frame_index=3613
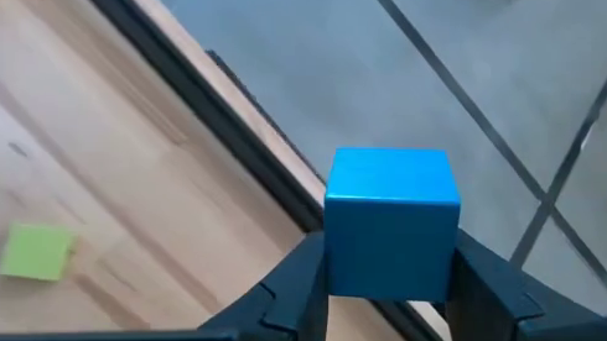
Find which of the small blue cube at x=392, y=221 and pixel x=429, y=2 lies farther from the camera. Pixel x=429, y=2
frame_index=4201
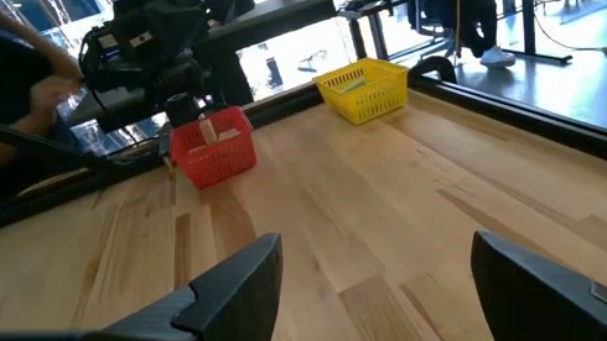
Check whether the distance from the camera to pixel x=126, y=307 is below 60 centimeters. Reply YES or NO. YES
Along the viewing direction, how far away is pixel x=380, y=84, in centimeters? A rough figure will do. Roughly 58 centimeters
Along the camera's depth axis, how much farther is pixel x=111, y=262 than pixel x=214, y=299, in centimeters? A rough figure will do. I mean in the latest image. Roughly 40 centimeters
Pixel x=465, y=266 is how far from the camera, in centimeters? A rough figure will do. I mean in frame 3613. Roughly 8 centimeters
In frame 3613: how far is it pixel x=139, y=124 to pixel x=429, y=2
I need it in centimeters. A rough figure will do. Roughly 193 centimeters
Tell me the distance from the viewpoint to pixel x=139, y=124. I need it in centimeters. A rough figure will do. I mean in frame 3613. Roughly 32 centimeters
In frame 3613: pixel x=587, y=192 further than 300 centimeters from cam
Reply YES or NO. NO
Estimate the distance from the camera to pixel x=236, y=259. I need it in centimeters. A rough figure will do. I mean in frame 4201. Roughly 9 centimeters
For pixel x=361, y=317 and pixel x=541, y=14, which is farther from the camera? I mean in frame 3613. Pixel x=541, y=14
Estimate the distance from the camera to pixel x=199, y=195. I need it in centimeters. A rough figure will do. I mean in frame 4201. Roughly 56 centimeters
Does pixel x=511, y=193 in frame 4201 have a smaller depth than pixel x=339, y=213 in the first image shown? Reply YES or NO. NO
